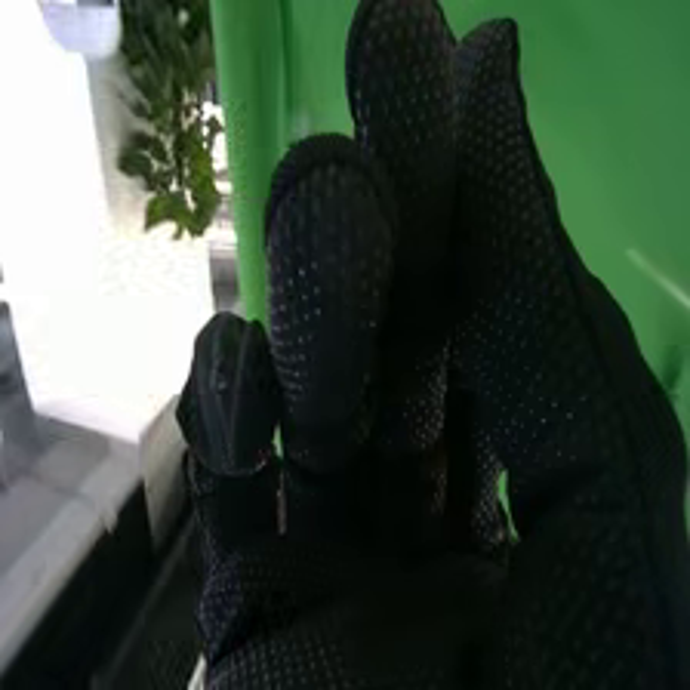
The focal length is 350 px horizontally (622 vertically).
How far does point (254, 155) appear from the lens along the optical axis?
3.875 feet

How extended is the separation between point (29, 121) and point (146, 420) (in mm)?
1336

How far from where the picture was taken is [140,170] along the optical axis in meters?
2.385

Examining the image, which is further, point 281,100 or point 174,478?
point 174,478

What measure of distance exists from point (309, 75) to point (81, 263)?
2.171m

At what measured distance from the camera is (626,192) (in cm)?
95.7

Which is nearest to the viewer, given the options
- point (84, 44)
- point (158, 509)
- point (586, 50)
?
point (586, 50)

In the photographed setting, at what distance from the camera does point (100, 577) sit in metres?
2.409

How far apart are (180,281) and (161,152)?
684mm

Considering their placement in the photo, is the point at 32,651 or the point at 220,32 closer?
the point at 220,32

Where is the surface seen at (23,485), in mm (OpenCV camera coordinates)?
(-2453, 606, 2604)

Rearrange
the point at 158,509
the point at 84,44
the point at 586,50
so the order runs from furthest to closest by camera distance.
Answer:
the point at 158,509, the point at 84,44, the point at 586,50

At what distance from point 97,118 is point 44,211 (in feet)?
1.982

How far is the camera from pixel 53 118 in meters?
2.202

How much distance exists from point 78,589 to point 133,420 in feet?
2.316

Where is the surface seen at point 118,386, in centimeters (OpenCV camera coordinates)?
(-173.7, 18.8, 260.9)

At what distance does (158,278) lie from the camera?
272.0cm

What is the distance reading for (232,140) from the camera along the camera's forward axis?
46.34 inches

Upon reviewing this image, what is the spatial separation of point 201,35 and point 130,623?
7.852 feet

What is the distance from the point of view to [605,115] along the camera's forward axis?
930mm

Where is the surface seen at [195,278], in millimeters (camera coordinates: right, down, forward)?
(-1368, -321, 3105)

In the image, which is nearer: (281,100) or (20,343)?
(281,100)

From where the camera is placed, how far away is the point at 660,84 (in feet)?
2.932
